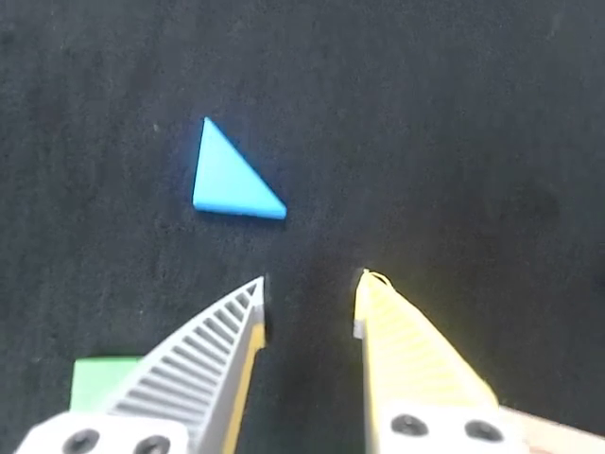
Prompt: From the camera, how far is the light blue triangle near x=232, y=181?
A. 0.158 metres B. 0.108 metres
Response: A

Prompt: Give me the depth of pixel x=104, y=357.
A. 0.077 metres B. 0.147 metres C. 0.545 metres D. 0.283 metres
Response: B

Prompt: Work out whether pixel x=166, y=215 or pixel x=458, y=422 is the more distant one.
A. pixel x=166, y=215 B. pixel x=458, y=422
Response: A

